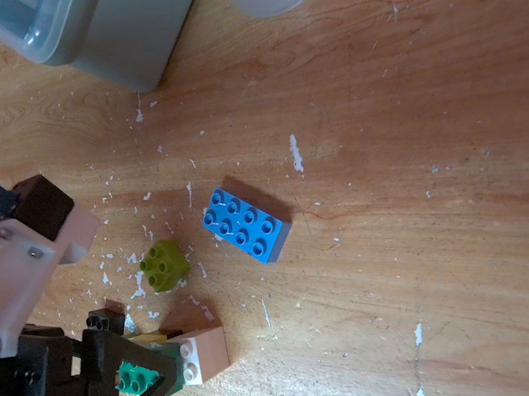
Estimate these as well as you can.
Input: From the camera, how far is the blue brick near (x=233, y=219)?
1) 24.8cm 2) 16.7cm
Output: 1
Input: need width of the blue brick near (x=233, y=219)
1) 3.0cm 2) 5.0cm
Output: 1
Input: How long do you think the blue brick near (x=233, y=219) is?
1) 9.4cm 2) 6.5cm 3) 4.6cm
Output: 2
